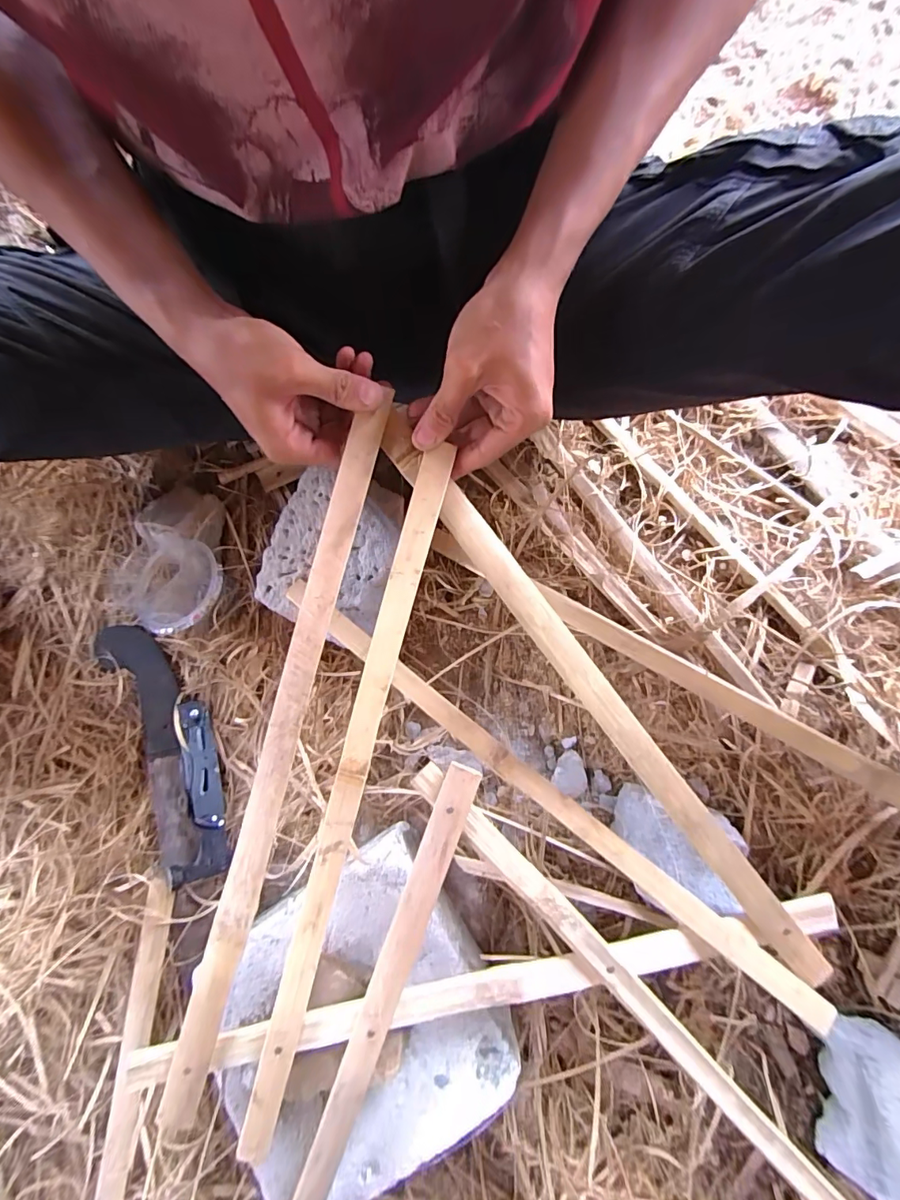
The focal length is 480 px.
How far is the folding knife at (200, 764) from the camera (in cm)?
46.3
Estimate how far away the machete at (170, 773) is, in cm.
46.4
